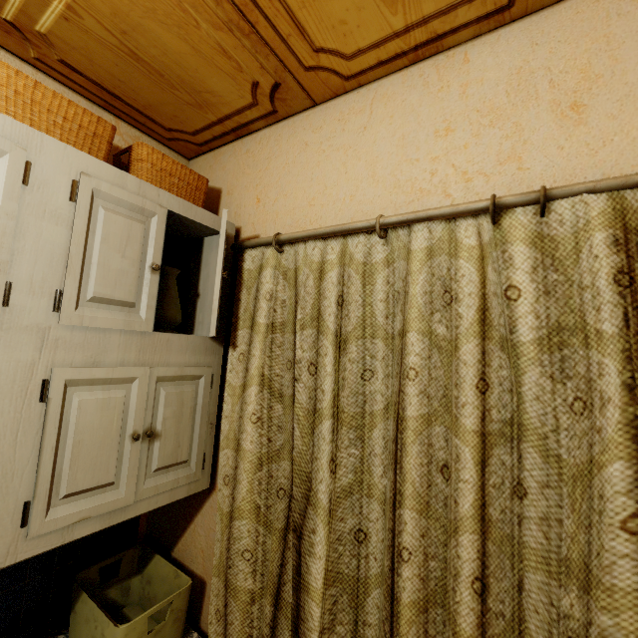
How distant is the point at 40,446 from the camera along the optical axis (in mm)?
849

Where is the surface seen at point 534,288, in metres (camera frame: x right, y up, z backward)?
(0.48, 0.07, -0.71)

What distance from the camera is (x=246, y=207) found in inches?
56.9

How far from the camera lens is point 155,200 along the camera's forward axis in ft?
3.62

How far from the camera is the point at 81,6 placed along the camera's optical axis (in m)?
0.96

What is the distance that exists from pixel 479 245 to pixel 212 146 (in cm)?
142

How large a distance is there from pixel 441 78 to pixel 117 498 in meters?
1.67

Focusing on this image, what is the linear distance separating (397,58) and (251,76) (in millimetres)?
517

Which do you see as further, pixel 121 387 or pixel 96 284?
pixel 121 387

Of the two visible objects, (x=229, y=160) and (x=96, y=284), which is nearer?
(x=96, y=284)

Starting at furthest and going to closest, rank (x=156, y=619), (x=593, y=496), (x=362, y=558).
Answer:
(x=156, y=619)
(x=362, y=558)
(x=593, y=496)

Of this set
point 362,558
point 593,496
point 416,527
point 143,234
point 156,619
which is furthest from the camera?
point 156,619

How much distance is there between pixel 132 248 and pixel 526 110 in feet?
4.04

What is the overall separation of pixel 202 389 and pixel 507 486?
105cm

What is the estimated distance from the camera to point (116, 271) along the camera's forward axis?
99cm

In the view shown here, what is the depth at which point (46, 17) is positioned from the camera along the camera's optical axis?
3.28 feet

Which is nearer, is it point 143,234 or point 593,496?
point 593,496

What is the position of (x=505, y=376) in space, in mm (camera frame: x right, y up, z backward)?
(441, -135, -753)

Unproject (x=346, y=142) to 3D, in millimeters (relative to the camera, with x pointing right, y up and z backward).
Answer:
(102, 657, -1185)

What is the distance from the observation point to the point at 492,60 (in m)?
0.93

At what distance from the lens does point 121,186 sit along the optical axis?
1.01 meters

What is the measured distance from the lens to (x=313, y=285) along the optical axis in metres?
1.03

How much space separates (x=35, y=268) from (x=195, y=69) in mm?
884
